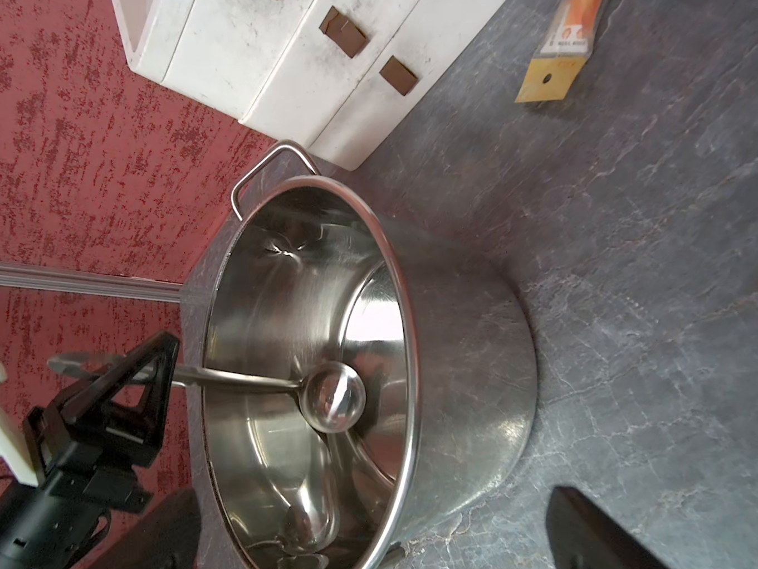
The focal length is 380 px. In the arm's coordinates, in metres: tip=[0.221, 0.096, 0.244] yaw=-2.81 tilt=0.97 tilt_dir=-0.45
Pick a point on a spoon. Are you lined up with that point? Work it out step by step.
Spoon: at (327, 394)
Spot straight below the gripper: (621, 420)
Offset right in the picture ≈ -0.250 m
Offset up in the picture ≈ 0.004 m
Picture right, in the arm's axes = (cos(yaw), sin(yaw)) = (cos(-2.81), sin(-2.81)) = (-0.946, -0.326)
Picture up, in the arm's axes = (-sin(yaw), cos(yaw)) = (0.326, -0.946)
Move = offset right × picture right + offset up × picture up = -0.250 × (-0.946, -0.326) + 0.004 × (0.326, -0.946) = (0.238, 0.078) m
Goal = tip + move = (0.221, 0.096) + (0.238, 0.078) = (0.459, 0.174) m
Distance to move = √(0.238² + 0.078²) = 0.250 m
Lined up (within 0.02 m)? 0.250 ≥ 0.02, so no
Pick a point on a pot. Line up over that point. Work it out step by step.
Pot: at (338, 285)
Spot straight below the gripper: (621, 420)
Offset right in the picture ≈ -0.242 m
Offset up in the picture ≈ 0.113 m
Picture right, in the arm's axes = (cos(yaw), sin(yaw)) = (cos(-2.81), sin(-2.81)) = (-0.946, -0.326)
Picture up, in the arm's axes = (-sin(yaw), cos(yaw)) = (0.326, -0.946)
Move = offset right × picture right + offset up × picture up = -0.242 × (-0.946, -0.326) + 0.113 × (0.326, -0.946) = (0.266, -0.028) m
Goal = tip + move = (0.221, 0.096) + (0.266, -0.028) = (0.487, 0.068) m
Distance to move = √(0.266² + (-0.028)²) = 0.267 m
Lined up before moving (within 0.02 m)? 0.267 ≥ 0.02, so no
